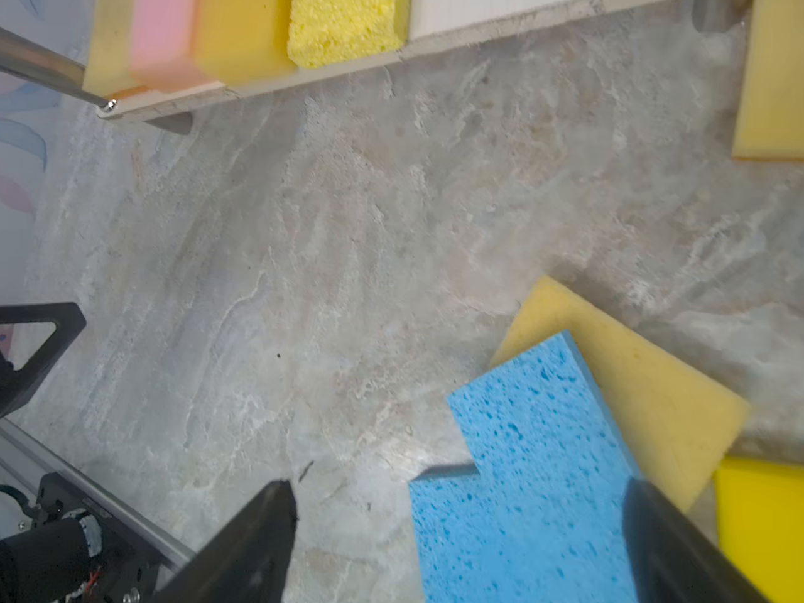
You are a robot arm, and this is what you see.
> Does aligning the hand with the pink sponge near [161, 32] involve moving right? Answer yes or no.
No.
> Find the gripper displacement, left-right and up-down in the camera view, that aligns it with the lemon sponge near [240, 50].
Left: 129mm, then up: 81mm.
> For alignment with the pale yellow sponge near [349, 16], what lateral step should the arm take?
Left: 58mm.
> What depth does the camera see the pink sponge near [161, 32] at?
288mm.
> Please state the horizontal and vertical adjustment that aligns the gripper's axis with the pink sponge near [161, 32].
Left: 198mm, then up: 90mm.
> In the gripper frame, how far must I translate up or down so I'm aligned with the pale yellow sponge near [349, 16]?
Up: 97mm.
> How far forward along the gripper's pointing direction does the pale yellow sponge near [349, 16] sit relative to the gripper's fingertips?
209mm.
